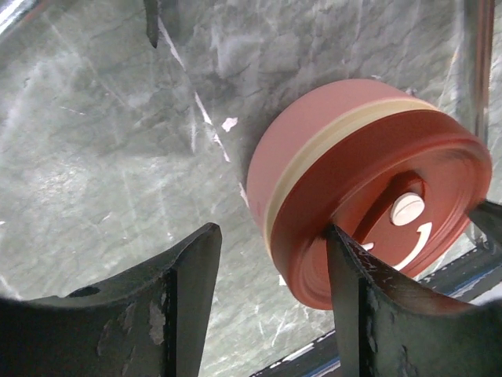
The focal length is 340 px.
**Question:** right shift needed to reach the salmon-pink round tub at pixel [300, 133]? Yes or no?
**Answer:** yes

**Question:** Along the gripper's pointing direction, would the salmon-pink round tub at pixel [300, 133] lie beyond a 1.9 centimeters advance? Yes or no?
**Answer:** yes

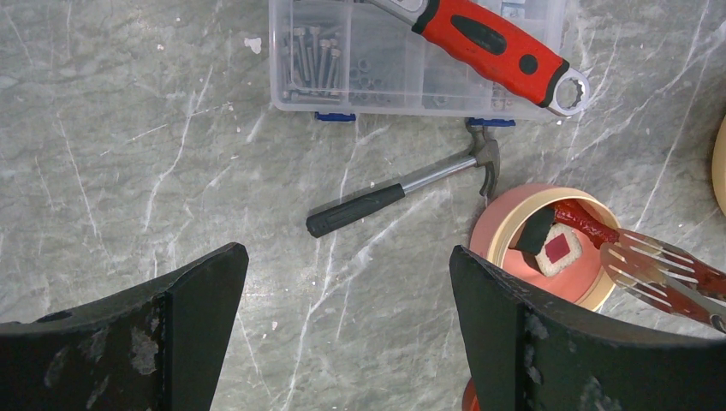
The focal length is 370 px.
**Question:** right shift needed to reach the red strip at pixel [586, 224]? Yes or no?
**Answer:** yes

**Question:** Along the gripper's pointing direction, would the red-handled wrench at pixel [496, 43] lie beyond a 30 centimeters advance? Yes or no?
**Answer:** no

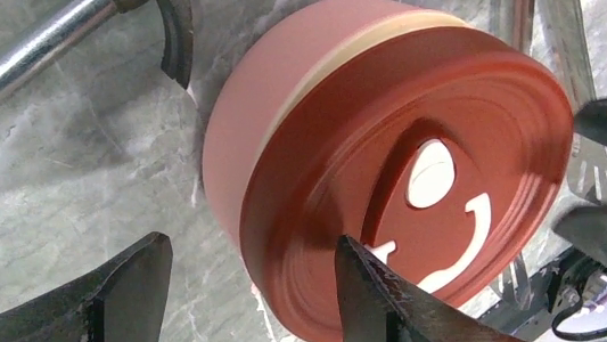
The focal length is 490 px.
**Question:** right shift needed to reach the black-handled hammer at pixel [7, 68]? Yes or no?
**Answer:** no

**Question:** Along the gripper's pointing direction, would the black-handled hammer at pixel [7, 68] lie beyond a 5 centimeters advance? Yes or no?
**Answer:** no

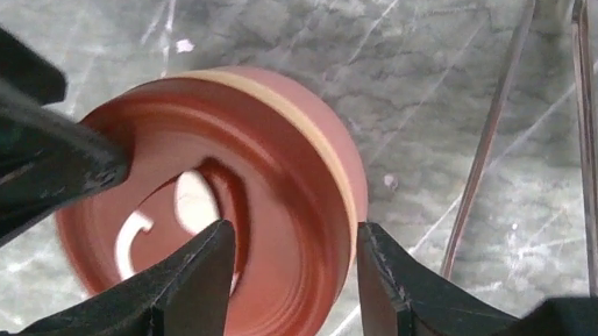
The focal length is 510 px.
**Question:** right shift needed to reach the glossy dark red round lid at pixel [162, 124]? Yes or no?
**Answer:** no

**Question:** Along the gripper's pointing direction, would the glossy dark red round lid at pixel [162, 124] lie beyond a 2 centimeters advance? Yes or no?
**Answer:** yes

